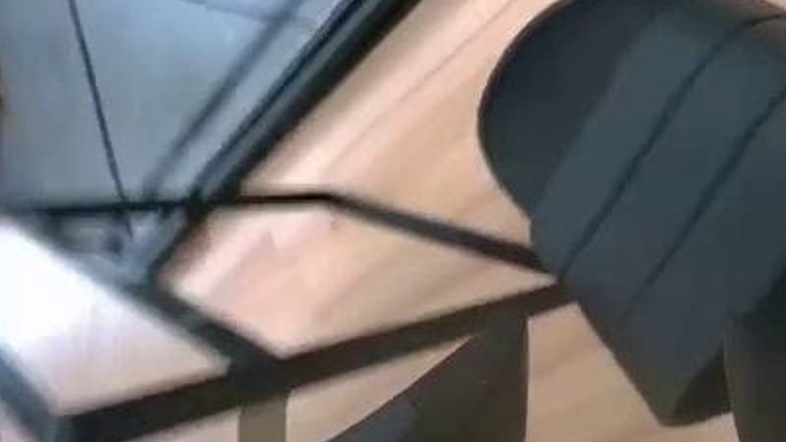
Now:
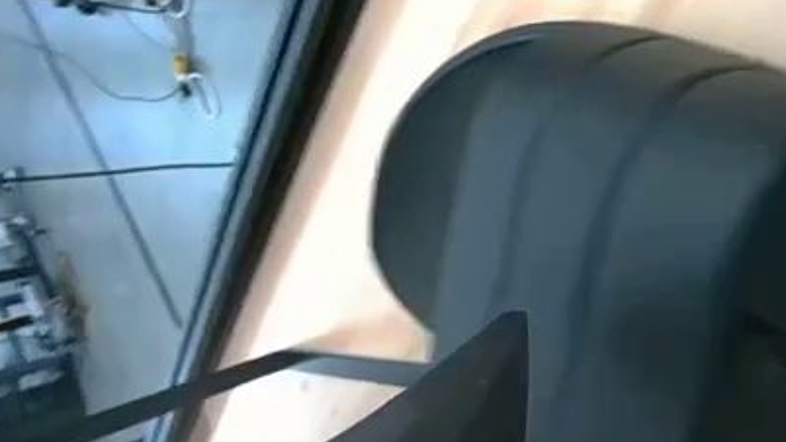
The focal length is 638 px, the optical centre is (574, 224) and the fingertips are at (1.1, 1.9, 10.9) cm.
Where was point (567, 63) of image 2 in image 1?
[721, 20]
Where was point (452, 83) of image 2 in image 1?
[611, 3]
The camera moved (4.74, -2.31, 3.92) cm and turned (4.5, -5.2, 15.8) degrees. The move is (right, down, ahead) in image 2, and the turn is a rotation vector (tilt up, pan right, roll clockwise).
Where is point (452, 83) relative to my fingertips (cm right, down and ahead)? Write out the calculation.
Match in image 1: (611, 3)
Lens distortion: small
Corrected for the turn = (611, 3) rotated by (-4.5, 5.2, -15.8) degrees = (613, 47)
Disparity in x = 613 - 452 = 161 px
Pixels from centre = 613 - 574 = 39 px
Depth = (focal length × move right - pixels from centre × move ahead) / disparity = (638 × 4.74 - 39 × 3.92) / 161 = (3024.12 - 152.88) / 161 = 2871.24 / 161 = 17.8 cm
Right of the camera = (x - centre x) × depth / focal length = (452 - 574) × 17.8 / 638 = -3.4 cm
Down from the camera = (y - centre y) × depth / focal length = (83 - 224) × 17.8 / 638 = -3.9 cm
Offset = (right, down, depth) - fingertips = (-3.4, -3.9, 17.8) - (1.1, 1.9, 10.9) = (-4.5, -5.8, 6.9) cm
Between the fingers? no
